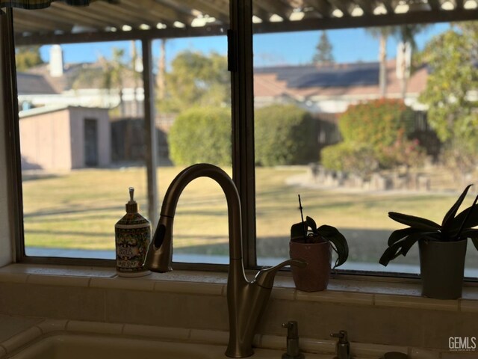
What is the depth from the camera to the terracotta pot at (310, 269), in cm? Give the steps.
Edge pixels: (310, 242), (310, 292)
Physical span parallel to the image plane: about 10.6 cm
Span in pixels = 292 - 242 = 50 px
Focal length: about 550 px
Depth = focal length * physical span / span in pixels = 550 * 10.6 / 50 = 116.6 cm
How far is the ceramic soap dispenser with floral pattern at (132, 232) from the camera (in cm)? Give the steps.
Edge pixels: (132, 187), (132, 276)
Physical span parallel to the image plane: about 21.4 cm
Span in pixels = 276 - 187 = 89 px
Depth = focal length * physical span / span in pixels = 550 * 21.4 / 89 = 132.2 cm
